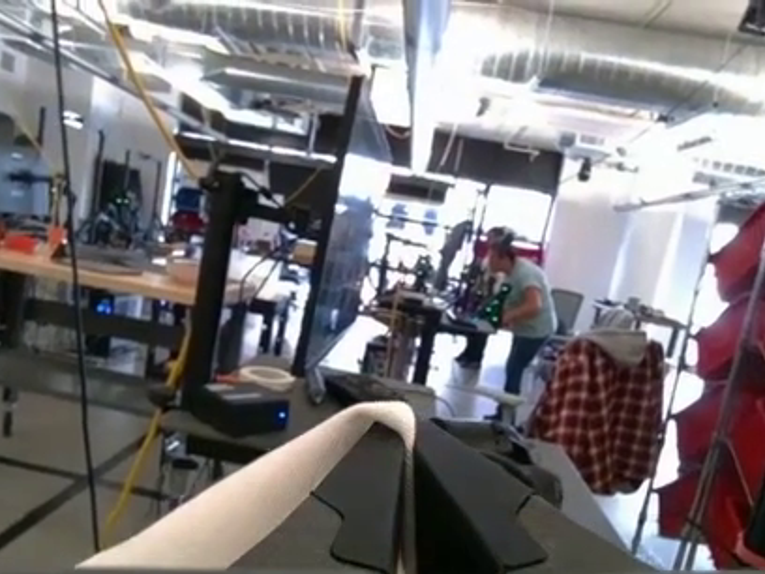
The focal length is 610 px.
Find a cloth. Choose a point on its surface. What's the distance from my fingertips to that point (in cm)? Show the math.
Where the fingertips would meet: pixel (406, 449), depth ~ 11.0 cm
Cloth: pixel (597, 413), depth ~ 260.7 cm
Forward = object depth - fingertip depth = 260.7 - 11.0 = 249.7 cm
Right of the fingertips ~ 105.5 cm
Down from the fingertips ~ 28.4 cm
Total distance = sqrt(forward**2 + right**2 + down**2) = sqrt(249.7**2 + 105.5**2 + 28.4**2) = 272.6 cm
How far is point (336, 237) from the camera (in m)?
1.128
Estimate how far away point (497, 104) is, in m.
4.921
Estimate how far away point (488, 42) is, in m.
3.857
